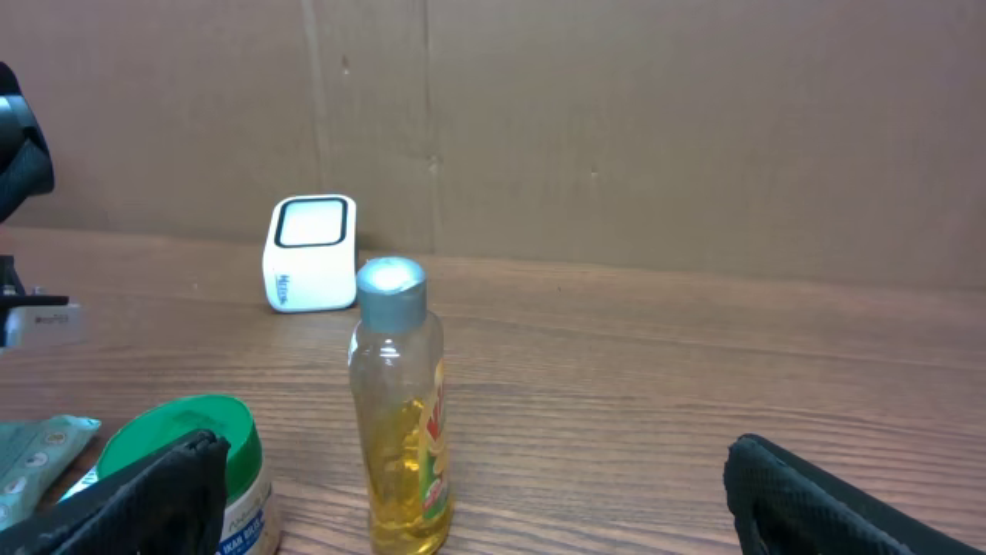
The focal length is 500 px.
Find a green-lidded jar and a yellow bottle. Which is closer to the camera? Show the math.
Green-lidded jar: at (217, 413), depth ≈ 25.3 cm
Yellow bottle: at (395, 346), depth ≈ 22.5 cm
Compare the depths: 22.5 < 25.3
Answer: yellow bottle
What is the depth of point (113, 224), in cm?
73.1
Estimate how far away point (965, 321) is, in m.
0.51
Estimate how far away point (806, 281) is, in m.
0.59
